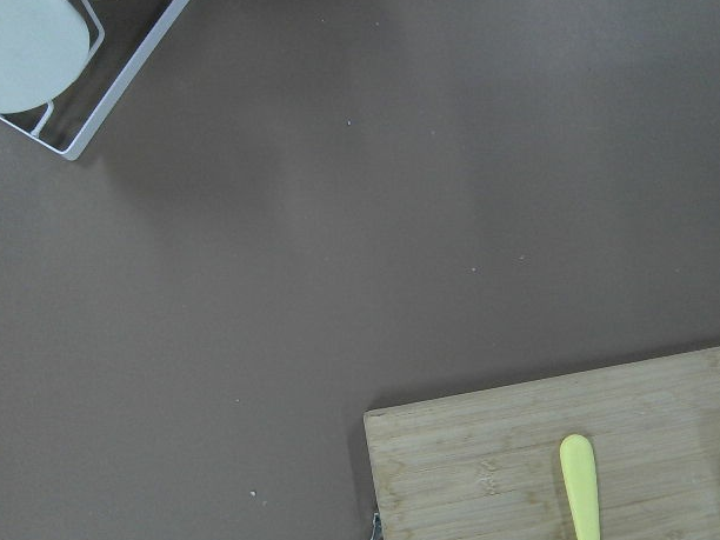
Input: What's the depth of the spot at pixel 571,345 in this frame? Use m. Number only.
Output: 0.378
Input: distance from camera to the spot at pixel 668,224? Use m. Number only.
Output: 0.395
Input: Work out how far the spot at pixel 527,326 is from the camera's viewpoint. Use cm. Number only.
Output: 37.8
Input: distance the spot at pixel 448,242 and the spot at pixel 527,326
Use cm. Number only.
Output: 7.9
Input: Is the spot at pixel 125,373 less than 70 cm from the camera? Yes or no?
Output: yes
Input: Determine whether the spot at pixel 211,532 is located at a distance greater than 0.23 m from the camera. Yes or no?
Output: yes
